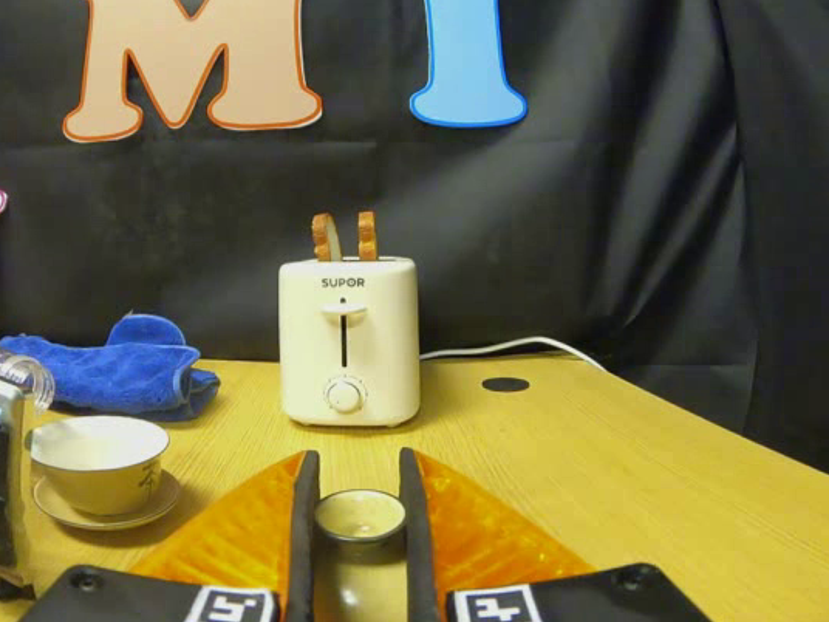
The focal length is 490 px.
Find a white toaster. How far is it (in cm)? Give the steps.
Location: (345, 296)
Endpoints: (278, 343), (418, 340)
Apparent size = sqrt((418 - 278)^2 + (343 - 340)^2) = 140 px
Actual size ≈ 13.0 cm
Distance = focal length * actual size / apparent size = 490 * 13.0 / 140 = 45.5 cm
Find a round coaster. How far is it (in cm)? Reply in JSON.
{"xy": [50, 502], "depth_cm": 22.0}
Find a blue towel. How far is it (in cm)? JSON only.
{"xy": [133, 378], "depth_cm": 44.7}
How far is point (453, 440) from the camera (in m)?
0.402
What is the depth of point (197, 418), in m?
0.463
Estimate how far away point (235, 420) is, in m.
0.468
